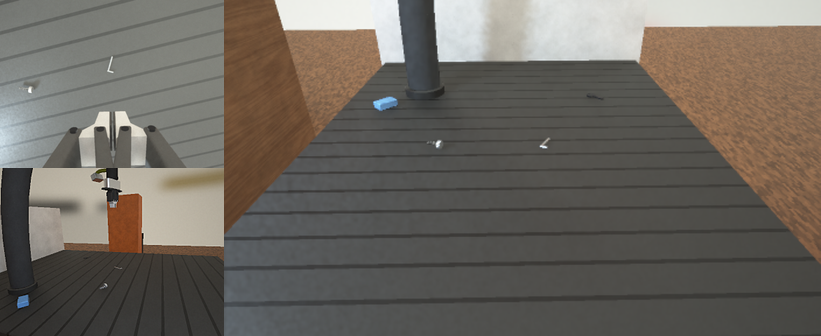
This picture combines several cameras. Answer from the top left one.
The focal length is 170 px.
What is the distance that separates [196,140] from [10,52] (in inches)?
19.80

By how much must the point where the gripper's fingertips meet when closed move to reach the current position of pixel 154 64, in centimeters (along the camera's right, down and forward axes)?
(9.5, -7.3, 26.5)

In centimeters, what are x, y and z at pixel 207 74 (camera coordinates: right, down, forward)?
(22.3, -2.3, 40.2)

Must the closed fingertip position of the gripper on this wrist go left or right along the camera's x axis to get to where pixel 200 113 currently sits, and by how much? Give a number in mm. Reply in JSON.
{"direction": "right", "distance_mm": 221}

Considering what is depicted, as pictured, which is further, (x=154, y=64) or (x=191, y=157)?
(x=191, y=157)

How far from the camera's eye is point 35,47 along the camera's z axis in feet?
1.22

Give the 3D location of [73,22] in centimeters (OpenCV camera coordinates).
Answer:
(-8.0, -12.9, 35.8)

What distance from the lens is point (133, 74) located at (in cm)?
39.7

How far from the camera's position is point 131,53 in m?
0.38

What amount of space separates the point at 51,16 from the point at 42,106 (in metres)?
0.21

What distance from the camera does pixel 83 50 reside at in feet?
1.24

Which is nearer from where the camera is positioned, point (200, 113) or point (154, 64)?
point (154, 64)

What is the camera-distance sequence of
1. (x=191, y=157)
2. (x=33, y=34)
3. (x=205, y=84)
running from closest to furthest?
(x=33, y=34) → (x=205, y=84) → (x=191, y=157)

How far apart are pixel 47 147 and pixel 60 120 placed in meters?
0.09

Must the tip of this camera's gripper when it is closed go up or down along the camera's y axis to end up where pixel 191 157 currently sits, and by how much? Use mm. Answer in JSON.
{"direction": "down", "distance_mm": 175}

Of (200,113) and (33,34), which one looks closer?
(33,34)

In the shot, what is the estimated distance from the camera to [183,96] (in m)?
0.42

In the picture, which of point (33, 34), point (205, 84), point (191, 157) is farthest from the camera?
point (191, 157)

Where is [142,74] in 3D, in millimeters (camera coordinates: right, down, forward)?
(70, -21, 397)

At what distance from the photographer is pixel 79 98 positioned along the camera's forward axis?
0.41 meters

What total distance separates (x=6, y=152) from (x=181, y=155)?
1.534 ft

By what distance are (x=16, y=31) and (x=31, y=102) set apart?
0.536 feet

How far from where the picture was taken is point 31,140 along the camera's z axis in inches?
17.38

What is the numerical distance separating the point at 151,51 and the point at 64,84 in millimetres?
209

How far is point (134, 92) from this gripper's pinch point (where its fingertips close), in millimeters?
289

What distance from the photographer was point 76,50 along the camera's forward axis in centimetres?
37.6

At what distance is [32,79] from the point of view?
39.2 centimetres
